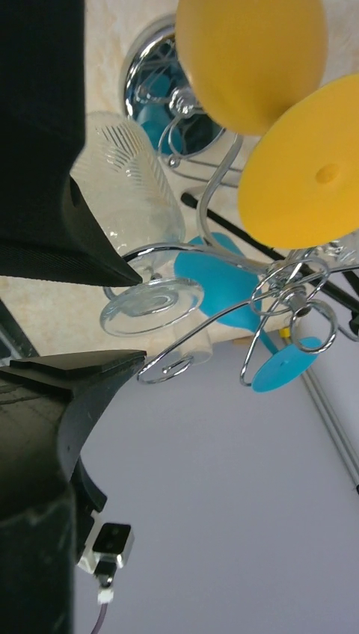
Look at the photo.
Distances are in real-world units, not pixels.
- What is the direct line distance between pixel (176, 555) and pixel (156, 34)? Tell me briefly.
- ~0.886 meters
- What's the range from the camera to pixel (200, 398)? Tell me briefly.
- About 0.905 meters from the camera.
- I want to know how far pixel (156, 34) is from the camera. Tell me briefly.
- Close to 0.331 meters.
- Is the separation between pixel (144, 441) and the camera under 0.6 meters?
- no
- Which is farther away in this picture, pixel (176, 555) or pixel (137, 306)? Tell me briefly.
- Pixel (176, 555), by depth.
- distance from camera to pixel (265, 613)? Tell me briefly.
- Depth: 0.642 meters.
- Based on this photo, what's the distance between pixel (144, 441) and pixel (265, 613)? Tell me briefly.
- It comes to 0.429 meters.
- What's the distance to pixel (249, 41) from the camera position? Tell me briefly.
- Around 0.153 meters.
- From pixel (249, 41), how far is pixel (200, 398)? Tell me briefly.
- The distance is about 0.829 meters.
